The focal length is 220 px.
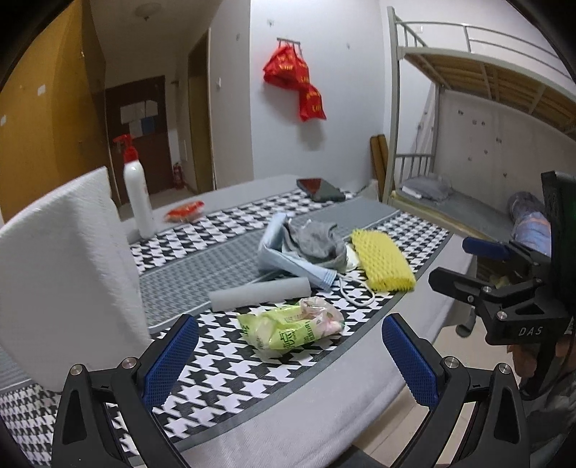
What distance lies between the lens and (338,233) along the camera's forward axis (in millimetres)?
361

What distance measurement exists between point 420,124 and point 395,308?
2.331 metres

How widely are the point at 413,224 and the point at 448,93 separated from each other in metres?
2.105

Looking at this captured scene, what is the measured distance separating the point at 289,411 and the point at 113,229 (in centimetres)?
23.8

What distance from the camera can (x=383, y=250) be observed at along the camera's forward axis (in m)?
0.277

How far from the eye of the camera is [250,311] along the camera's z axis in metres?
0.223

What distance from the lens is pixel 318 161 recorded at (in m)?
1.707

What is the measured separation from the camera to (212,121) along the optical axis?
1.714 m

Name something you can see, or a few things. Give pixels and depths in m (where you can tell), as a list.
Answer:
- green packet (288,329): 0.167 m
- white foam box (61,284)
- yellow foam net (383,261)
- grey foam roll (259,293): 0.227 m
- grey sock (315,239): 0.282 m
- light blue mask (288,259): 0.243 m

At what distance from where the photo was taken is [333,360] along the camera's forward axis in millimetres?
172

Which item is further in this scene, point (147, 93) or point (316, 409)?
point (147, 93)

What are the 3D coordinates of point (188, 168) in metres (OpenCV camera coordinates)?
(-1.495, -1.210, 2.875)

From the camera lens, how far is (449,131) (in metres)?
1.479

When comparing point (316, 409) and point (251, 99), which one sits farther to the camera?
point (251, 99)

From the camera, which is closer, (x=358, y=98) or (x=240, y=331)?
(x=240, y=331)

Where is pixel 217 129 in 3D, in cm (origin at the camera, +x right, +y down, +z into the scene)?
(-63.4, -106.5, 166.9)

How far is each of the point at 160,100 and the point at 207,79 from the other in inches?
72.51

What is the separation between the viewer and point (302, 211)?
0.441 m
